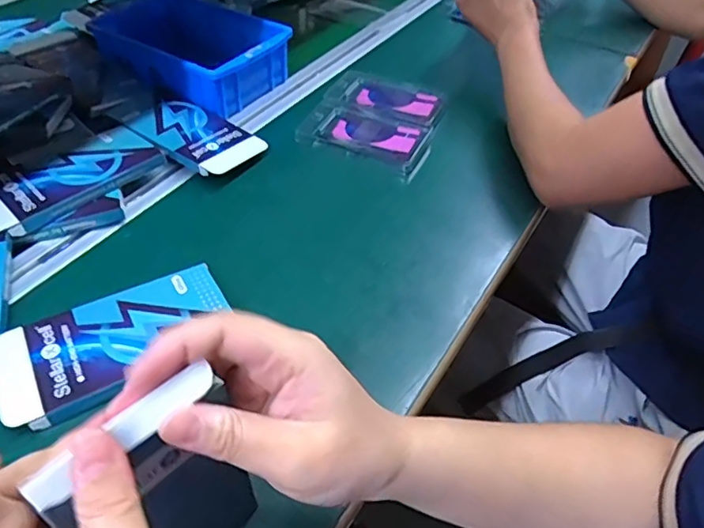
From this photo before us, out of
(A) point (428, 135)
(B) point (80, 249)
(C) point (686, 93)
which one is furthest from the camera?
(A) point (428, 135)

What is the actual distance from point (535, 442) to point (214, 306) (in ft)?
0.767

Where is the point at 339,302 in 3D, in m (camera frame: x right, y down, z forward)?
(-0.010, 0.030, 0.436)

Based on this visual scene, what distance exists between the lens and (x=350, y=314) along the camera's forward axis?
42.9 centimetres

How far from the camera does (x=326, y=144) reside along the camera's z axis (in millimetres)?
564

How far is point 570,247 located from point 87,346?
665mm

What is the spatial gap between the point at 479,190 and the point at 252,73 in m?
0.275

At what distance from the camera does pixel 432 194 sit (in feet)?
1.734

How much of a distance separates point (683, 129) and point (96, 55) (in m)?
0.572

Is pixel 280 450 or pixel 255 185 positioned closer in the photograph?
pixel 280 450

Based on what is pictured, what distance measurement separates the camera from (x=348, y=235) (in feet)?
1.594

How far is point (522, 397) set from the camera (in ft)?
2.053

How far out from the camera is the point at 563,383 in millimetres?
608

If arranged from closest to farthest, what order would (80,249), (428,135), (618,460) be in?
(618,460) < (80,249) < (428,135)

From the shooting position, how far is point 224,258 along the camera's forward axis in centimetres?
46.4

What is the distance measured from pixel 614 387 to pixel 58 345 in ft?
1.686

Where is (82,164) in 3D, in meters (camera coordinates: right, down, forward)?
(-0.239, -0.089, 0.492)

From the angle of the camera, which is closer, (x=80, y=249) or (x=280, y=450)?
(x=280, y=450)

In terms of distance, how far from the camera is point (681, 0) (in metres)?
0.782

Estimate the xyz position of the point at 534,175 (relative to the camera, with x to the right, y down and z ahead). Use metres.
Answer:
(0.163, -0.080, 0.497)

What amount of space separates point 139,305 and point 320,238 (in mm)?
158

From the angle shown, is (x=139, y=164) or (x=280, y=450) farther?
(x=139, y=164)

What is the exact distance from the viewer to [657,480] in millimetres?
320
